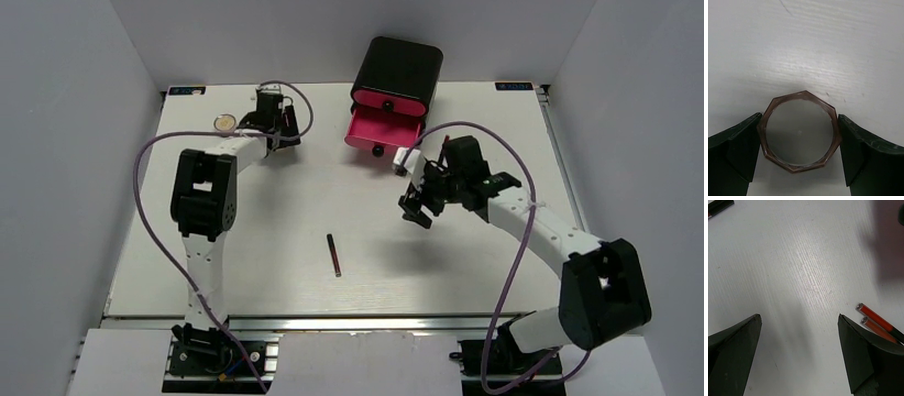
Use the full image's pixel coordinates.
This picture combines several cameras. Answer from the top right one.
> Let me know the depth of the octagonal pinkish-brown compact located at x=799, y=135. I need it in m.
It's 0.126 m away.
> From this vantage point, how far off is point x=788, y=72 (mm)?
Its depth is about 153 mm.
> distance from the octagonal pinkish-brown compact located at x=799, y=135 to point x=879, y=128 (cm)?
Estimated: 8.8 cm.
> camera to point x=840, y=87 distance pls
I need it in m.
About 0.157 m.
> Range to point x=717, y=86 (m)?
Point x=717, y=86 sits about 0.149 m away.
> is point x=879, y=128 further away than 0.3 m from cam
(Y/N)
N.
